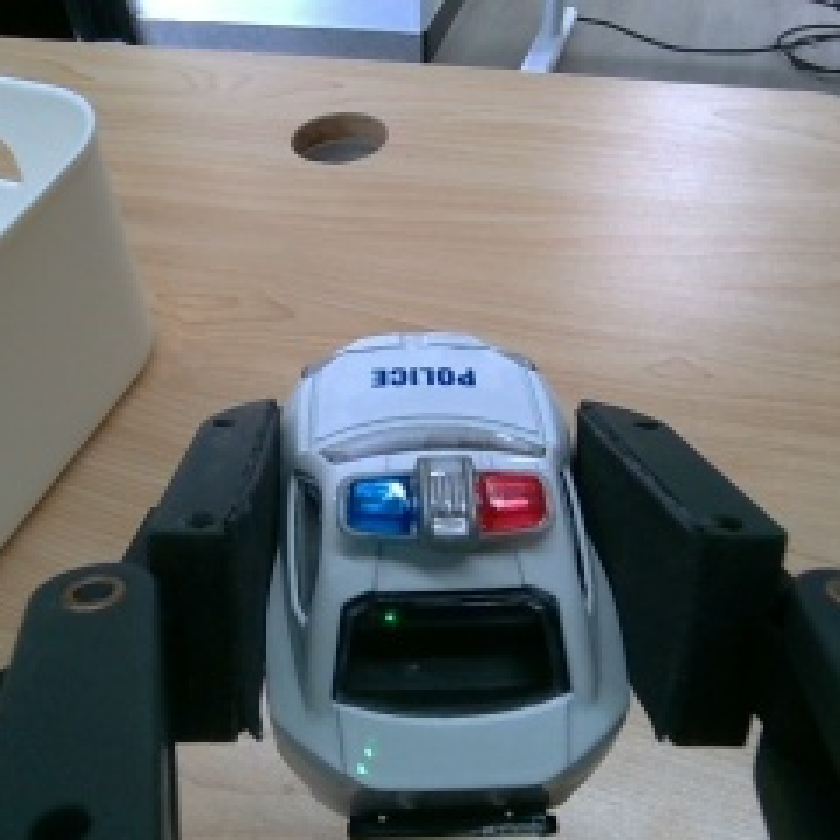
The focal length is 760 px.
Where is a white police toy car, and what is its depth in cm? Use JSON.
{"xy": [442, 631], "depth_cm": 8.2}
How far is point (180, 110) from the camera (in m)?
0.423
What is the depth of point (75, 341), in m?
0.238
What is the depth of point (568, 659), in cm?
8.0
